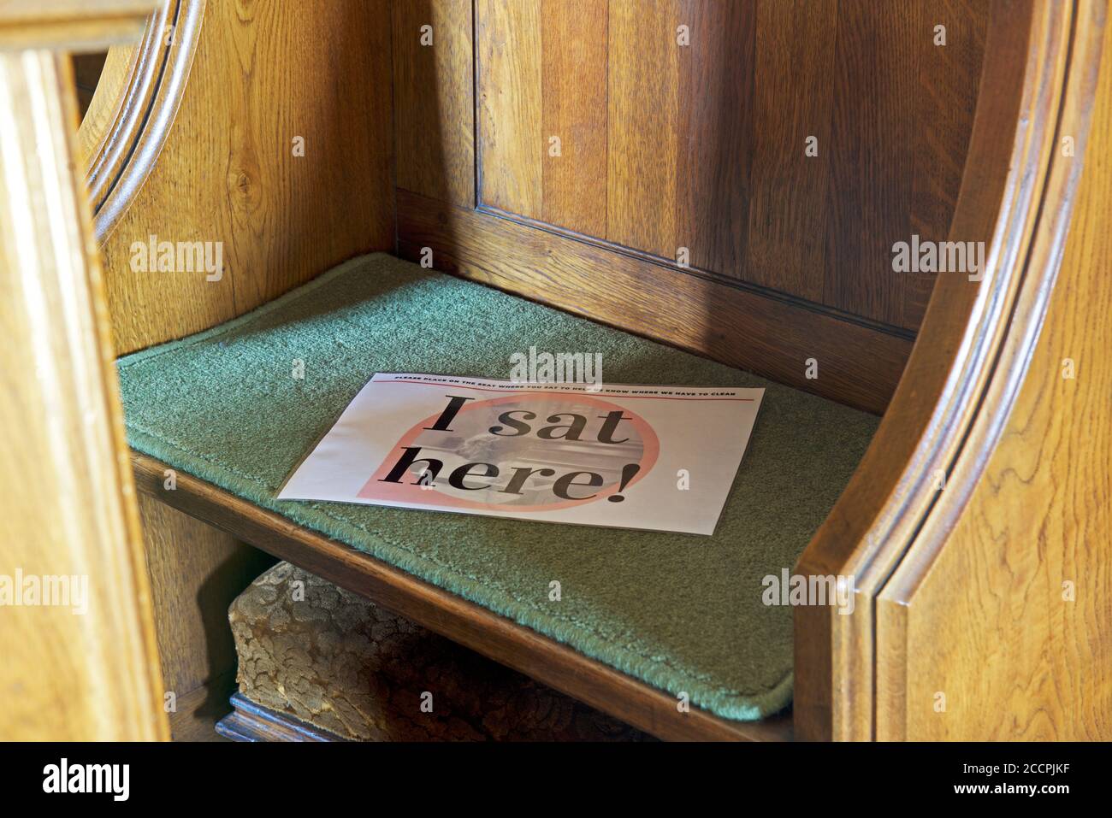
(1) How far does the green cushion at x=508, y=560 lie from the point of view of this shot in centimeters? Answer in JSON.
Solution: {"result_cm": 119}
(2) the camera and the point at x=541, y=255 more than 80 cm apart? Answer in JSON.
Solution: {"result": true}
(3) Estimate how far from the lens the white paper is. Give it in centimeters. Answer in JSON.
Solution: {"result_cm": 131}
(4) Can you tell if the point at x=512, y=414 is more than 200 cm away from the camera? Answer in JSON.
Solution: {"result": false}
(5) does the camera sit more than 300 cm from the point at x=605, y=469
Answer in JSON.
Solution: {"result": false}
